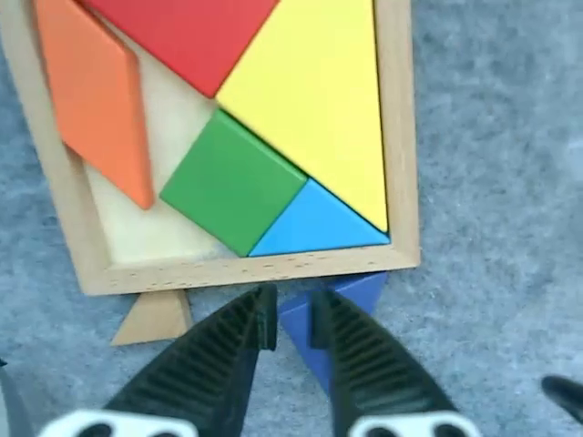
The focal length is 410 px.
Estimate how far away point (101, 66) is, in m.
0.125
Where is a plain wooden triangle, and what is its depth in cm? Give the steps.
Pixel: (158, 316)
Opposite edges: (124, 320), (190, 311)
Size in the image = √((190 - 124)² + (320 - 311)²) = 67 px
Real size ≈ 2.6 cm
Distance from the camera = focal length × real size / size in the image = 410 × 2.6 / 67 = 15.9 cm
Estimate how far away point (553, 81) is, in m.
0.127
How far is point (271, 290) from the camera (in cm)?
12.0
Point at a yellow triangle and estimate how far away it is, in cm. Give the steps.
Pixel: (302, 86)
Opposite edges: (241, 121), (379, 112)
Size in the image = √((379 - 241)² + (121 - 112)²) = 138 px
Real size ≈ 4.3 cm
Distance from the camera = focal length × real size / size in the image = 410 × 4.3 / 138 = 12.8 cm
